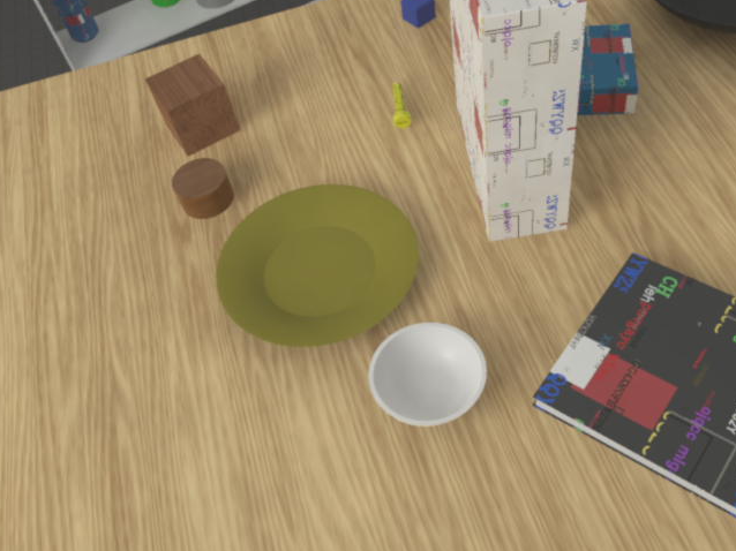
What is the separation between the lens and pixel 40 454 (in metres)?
0.56

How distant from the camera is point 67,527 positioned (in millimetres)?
526

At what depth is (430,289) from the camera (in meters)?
0.60

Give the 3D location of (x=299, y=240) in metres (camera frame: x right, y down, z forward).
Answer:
(-0.054, -0.028, 0.640)

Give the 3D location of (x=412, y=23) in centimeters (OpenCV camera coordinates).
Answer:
(4.3, -24.3, 78.7)

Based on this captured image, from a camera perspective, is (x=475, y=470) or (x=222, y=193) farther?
(x=222, y=193)

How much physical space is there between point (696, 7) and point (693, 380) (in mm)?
402

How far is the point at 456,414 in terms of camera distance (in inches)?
19.91

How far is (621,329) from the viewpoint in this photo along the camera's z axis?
0.54m

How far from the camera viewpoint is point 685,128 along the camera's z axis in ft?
2.16

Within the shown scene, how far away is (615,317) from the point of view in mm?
546

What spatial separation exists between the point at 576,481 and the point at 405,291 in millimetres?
177

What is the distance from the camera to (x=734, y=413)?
19.38 inches

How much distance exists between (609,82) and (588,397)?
0.28 meters

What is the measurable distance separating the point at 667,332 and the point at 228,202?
0.36m
